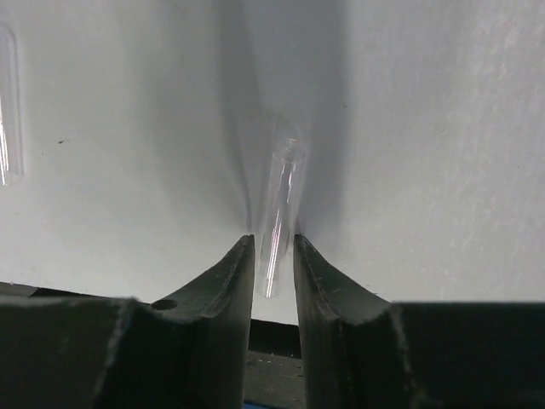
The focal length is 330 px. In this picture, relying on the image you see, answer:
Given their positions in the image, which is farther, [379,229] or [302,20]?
[379,229]

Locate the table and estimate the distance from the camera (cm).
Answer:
[443, 128], 11.3 cm

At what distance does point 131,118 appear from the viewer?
0.470 feet

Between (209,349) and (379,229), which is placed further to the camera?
(379,229)

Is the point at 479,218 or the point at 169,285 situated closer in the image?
the point at 479,218

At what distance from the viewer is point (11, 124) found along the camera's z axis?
0.163 meters

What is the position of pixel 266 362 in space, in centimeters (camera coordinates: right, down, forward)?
(-0.6, 9.3, 19.9)

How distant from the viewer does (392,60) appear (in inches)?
4.20

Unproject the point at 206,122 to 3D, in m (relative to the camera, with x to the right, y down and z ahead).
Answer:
(-0.028, -0.034, 0.135)

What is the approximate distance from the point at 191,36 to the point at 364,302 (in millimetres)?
107

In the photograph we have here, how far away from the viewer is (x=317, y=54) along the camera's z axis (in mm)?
112

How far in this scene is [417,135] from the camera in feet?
0.382

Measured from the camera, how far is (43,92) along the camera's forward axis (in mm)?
148

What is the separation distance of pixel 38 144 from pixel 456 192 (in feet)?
0.630

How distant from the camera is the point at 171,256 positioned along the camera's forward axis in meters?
0.180

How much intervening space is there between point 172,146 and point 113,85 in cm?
3.4

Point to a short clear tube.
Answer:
[281,187]

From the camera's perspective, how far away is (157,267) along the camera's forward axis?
0.188 m

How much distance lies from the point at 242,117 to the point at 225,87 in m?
0.013
